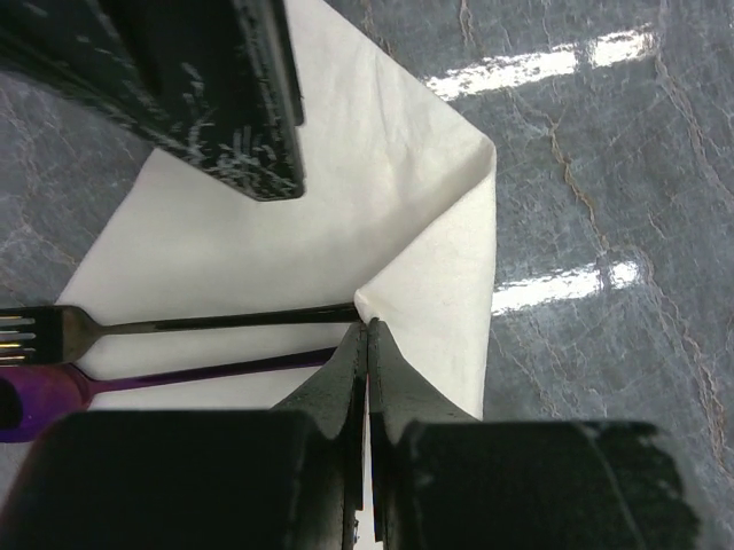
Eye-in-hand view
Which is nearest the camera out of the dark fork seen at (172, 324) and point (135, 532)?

point (135, 532)

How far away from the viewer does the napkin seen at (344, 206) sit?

174 millimetres

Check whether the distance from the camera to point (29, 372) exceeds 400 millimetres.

no

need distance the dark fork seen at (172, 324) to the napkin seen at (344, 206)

86 millimetres

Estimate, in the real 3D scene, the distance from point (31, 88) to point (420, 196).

154 millimetres

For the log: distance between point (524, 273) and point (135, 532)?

169 millimetres

